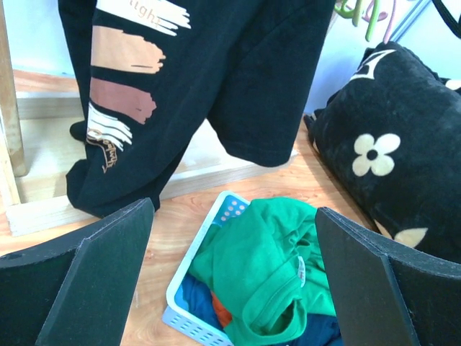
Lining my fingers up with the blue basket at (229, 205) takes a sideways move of 13 millimetres left.
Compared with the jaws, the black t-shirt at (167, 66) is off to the left.
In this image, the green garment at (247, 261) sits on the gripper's right.
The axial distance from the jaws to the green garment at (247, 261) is 44 millimetres.
